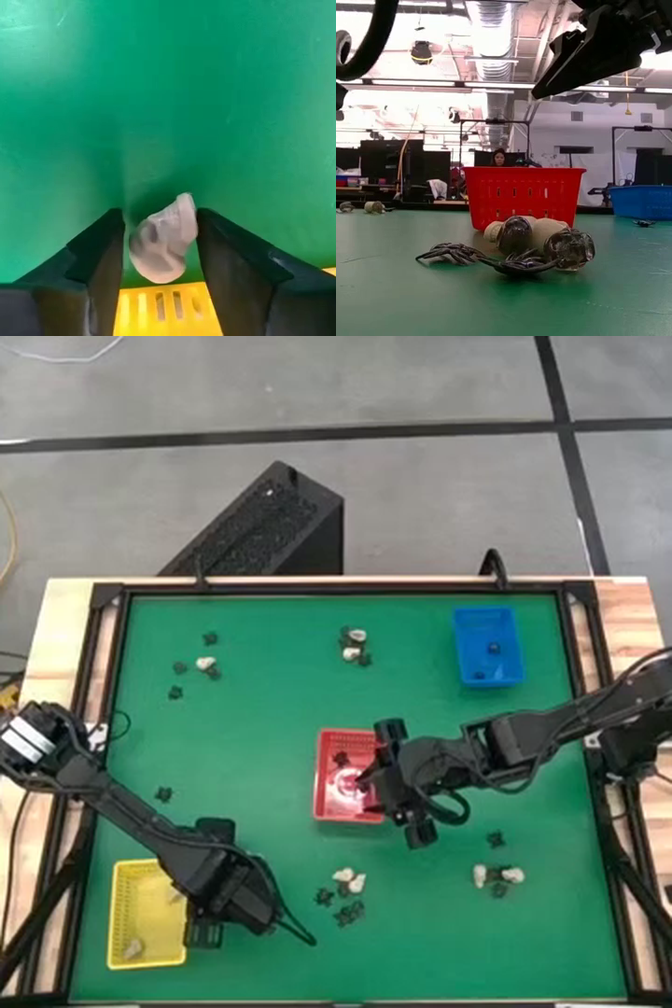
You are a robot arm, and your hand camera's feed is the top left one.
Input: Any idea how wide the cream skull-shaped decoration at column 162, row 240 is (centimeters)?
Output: Somewhere near 2.5 centimeters.
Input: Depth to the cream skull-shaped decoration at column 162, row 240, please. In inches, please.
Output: The depth is 3.8 inches.
